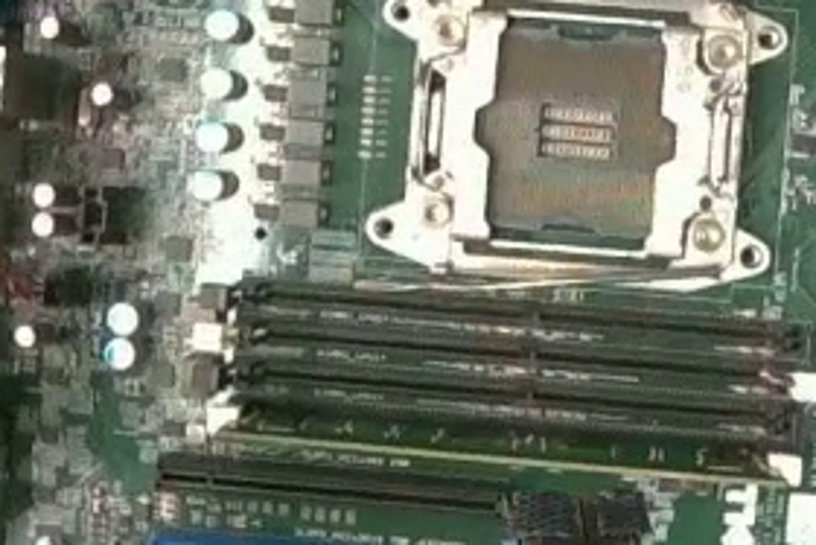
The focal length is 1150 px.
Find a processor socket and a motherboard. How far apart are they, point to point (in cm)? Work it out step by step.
Processor socket: pixel (575, 106), depth ≈ 29.3 cm
Motherboard: pixel (499, 150), depth ≈ 29.3 cm
Gap in the image plane ≈ 2.2 cm
Depth gap = 29.3 − 29.3 = 0.0 cm
Total distance = √(gap in the image plane² + depth gap²) = √(2.2² + 0.0²) = 2.2 cm
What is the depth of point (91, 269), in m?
0.299
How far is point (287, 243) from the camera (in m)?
0.298
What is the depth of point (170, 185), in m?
0.299
